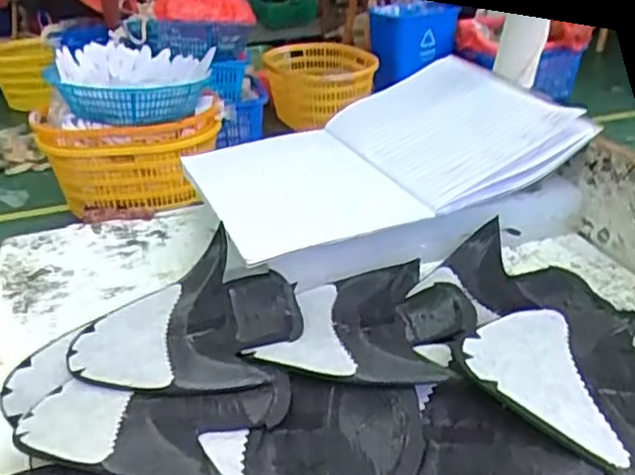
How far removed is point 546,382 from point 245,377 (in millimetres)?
187

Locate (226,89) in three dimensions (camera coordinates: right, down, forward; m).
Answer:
(-0.259, -0.421, 1.899)

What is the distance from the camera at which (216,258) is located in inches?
21.78

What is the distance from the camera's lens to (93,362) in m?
0.475

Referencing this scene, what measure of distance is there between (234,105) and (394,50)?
2.076ft

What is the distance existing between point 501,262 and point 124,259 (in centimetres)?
34.2

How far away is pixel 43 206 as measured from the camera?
7.316ft

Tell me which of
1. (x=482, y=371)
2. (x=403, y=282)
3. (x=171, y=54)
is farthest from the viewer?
(x=171, y=54)

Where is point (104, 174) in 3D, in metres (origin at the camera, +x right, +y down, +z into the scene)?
(-0.618, -0.184, 1.938)

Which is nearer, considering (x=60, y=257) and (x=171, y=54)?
(x=60, y=257)

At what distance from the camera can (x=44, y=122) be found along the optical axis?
2.317 m

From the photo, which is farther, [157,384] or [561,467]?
[157,384]

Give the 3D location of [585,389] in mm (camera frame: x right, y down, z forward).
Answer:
(161, 91, 400)

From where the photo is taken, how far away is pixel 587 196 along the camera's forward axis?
604 mm

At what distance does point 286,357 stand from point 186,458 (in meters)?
0.112

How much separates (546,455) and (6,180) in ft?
8.024

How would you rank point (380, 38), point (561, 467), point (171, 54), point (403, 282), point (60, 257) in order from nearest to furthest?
point (561, 467)
point (403, 282)
point (60, 257)
point (171, 54)
point (380, 38)

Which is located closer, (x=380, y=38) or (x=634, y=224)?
(x=634, y=224)

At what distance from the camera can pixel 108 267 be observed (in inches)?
24.07

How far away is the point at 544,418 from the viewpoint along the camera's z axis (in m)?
0.369

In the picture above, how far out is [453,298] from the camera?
48.8cm

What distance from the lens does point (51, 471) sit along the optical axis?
0.381 meters

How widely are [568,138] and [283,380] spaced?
1.117 ft
